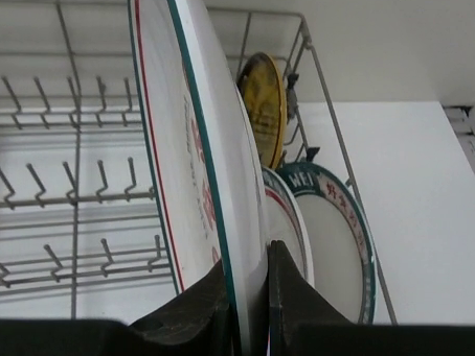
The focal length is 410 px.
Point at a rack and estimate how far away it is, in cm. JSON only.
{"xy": [69, 112], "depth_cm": 50.3}
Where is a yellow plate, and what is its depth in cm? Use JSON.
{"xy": [259, 80], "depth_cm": 45.4}
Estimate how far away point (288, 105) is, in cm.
50.7
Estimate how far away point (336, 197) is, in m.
0.322
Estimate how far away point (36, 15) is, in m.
0.413
